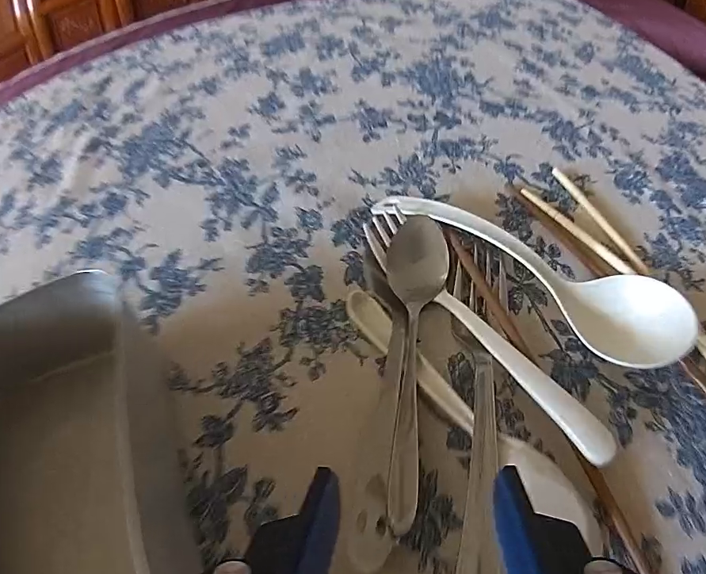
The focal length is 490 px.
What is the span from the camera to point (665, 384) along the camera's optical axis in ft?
0.616

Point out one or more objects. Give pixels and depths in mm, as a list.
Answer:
- metal spoon (411, 296): 224 mm
- empty rectangular metal tray (23, 422): 199 mm
- large white ladle spoon (633, 315): 198 mm

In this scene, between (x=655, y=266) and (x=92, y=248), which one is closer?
(x=655, y=266)

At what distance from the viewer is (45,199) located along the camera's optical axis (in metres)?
0.320

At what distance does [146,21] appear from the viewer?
954 mm

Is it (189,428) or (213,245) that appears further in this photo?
(213,245)

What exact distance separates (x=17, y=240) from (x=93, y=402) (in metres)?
0.177

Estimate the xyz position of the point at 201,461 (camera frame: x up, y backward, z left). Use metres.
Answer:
(-0.069, -0.183, 0.064)

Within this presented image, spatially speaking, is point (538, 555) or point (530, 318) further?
point (530, 318)

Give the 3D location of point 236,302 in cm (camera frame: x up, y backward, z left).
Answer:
(-0.7, -23.5, 5.7)

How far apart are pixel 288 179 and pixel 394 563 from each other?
0.732 ft

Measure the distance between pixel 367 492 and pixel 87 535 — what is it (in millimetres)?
122

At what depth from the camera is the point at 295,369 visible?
208mm

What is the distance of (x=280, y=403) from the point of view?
0.198m

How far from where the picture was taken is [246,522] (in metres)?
0.166

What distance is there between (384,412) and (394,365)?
22 mm

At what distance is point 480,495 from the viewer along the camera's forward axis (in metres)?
0.164

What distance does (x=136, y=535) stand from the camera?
114 millimetres
